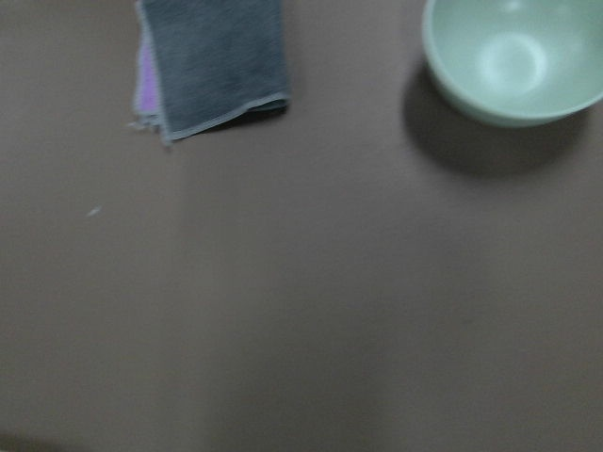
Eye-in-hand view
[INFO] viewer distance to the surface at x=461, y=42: 32cm
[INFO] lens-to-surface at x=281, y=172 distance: 34cm
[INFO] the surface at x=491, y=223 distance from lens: 31cm
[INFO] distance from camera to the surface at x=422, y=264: 31cm
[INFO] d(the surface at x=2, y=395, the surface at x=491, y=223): 39cm
